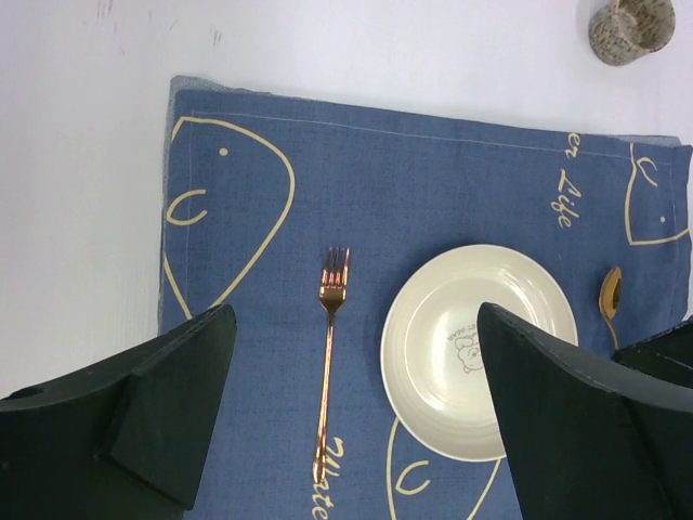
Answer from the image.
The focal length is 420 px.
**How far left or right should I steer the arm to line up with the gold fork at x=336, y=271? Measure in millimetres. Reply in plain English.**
The left/right gap between the gripper fingers and the gold fork at x=336, y=271 measures 17 millimetres left.

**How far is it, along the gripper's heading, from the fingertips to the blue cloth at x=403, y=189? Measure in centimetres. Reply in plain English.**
The approach depth from the fingertips to the blue cloth at x=403, y=189 is about 22.9 centimetres.

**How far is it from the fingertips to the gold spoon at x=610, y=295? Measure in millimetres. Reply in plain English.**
Distance from the claw tips to the gold spoon at x=610, y=295 is estimated at 392 millimetres.

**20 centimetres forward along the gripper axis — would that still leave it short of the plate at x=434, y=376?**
No.

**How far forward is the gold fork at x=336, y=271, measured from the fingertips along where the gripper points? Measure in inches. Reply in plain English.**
Looking down the gripper's axis, the fingertips are behind the gold fork at x=336, y=271 by 6.3 inches.

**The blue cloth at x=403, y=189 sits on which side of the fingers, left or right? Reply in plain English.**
The blue cloth at x=403, y=189 lies to the gripper's right.

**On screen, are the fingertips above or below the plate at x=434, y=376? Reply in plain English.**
In the photo, the fingertips are above the plate at x=434, y=376.

